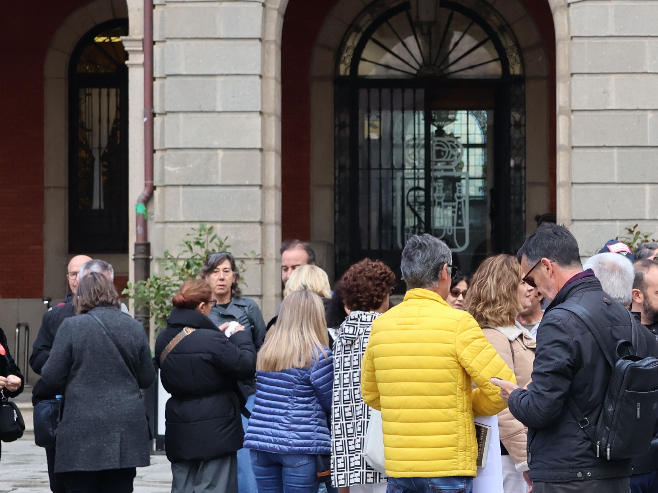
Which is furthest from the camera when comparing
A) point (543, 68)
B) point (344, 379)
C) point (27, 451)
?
point (543, 68)

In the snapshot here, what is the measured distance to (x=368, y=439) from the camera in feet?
23.2

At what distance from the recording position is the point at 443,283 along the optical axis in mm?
6692

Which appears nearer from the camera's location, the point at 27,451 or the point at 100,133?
the point at 27,451

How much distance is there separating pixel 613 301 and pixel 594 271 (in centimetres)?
18

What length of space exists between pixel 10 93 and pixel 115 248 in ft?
6.91

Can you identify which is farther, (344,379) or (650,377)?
(344,379)

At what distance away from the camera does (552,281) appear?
20.8 ft

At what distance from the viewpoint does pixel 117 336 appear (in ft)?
28.9

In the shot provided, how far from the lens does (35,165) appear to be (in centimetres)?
2008

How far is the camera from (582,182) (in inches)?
625

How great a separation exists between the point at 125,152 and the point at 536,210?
190 inches

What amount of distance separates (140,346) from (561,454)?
3.46 meters

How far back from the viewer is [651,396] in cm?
597

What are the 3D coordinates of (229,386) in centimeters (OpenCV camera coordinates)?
(-50, 72, 894)

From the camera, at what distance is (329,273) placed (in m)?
20.0

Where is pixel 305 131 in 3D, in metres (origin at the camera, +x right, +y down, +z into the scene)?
(-0.26, -1.30, 19.59)

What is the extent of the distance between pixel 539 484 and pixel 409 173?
45.7ft

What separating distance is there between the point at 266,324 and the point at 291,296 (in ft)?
20.2

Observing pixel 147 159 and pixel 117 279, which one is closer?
pixel 147 159

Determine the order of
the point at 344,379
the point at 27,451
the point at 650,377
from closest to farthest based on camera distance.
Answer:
1. the point at 650,377
2. the point at 344,379
3. the point at 27,451

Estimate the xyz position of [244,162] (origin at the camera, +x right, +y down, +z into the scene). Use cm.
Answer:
(-78, -78, 1616)

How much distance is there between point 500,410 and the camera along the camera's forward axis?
651cm
